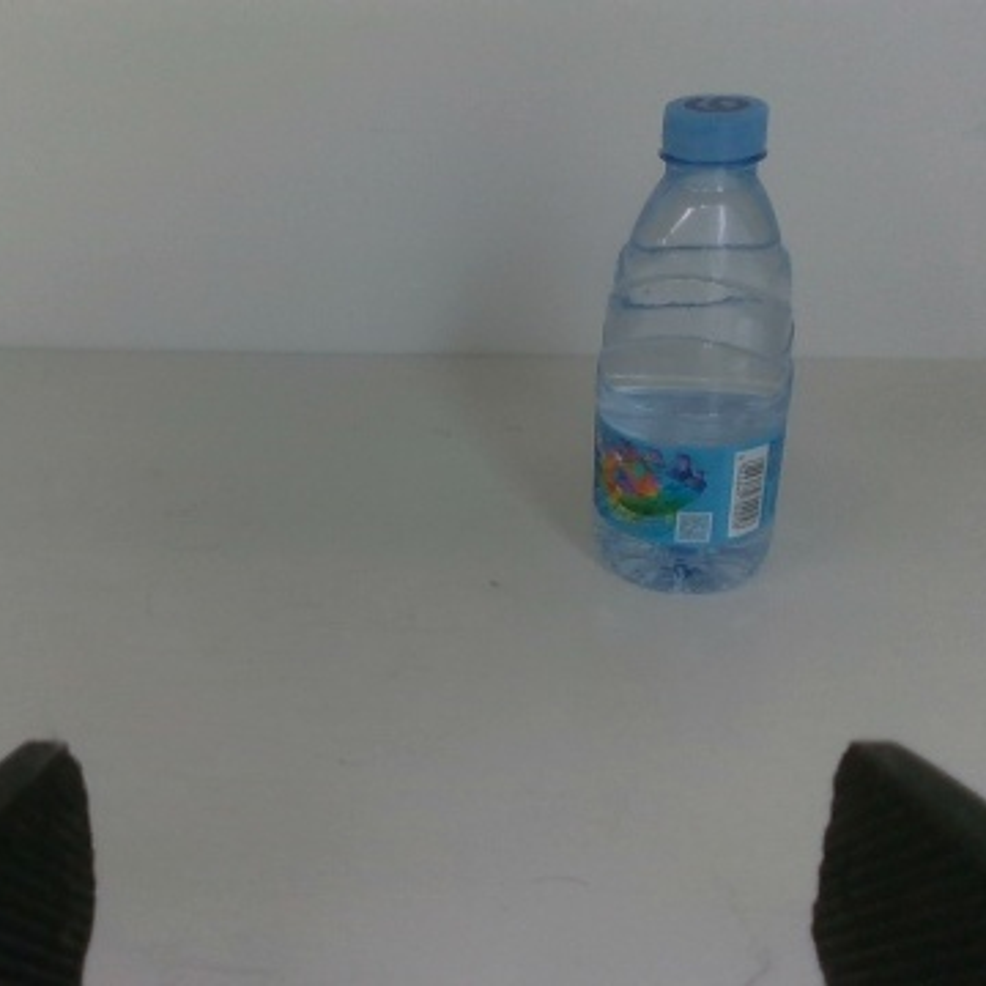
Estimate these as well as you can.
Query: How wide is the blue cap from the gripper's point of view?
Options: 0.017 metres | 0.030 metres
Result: 0.030 metres
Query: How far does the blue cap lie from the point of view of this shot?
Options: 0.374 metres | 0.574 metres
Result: 0.374 metres
